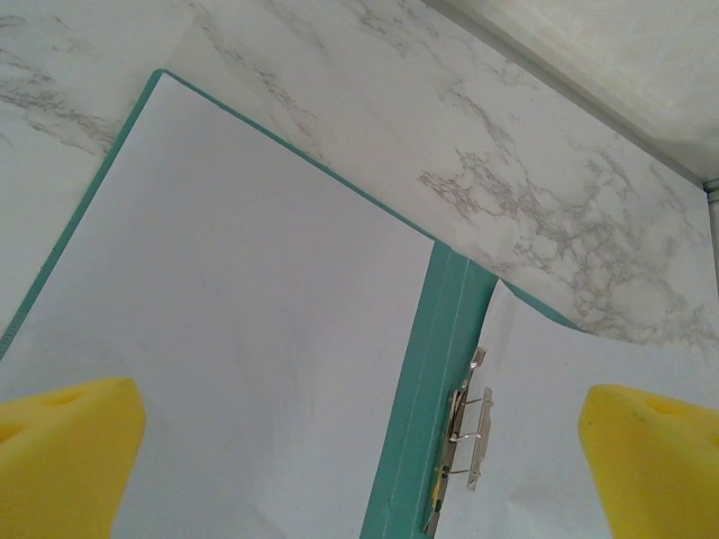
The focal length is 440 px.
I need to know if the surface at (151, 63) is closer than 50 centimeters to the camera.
yes
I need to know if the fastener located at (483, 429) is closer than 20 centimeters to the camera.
no
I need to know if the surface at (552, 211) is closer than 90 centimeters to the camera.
yes
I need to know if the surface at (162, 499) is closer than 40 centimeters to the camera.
yes
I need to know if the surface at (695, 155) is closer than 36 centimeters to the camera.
no
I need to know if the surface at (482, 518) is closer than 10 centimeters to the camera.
no
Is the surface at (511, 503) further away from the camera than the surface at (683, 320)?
no
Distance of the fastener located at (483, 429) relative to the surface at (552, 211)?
about 23.3 centimeters
